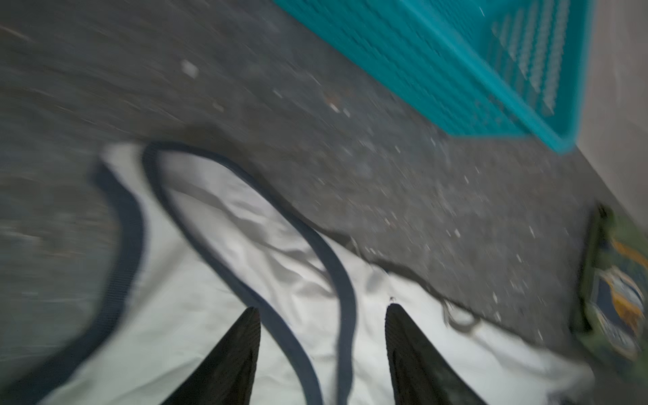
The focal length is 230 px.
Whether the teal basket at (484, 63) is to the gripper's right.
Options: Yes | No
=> Yes
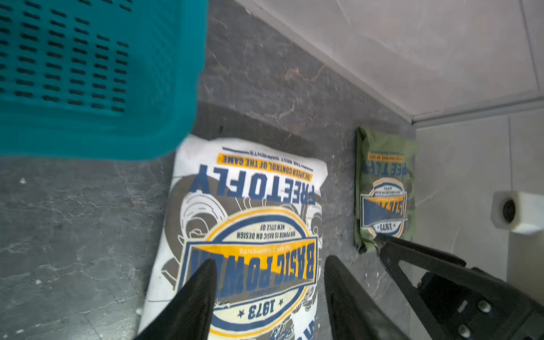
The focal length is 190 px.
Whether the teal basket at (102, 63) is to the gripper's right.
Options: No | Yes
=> No
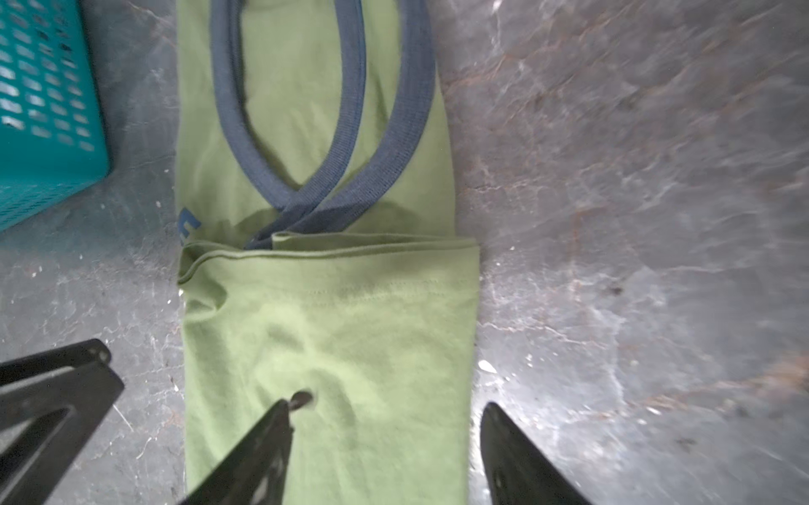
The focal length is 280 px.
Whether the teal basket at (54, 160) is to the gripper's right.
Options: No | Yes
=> No
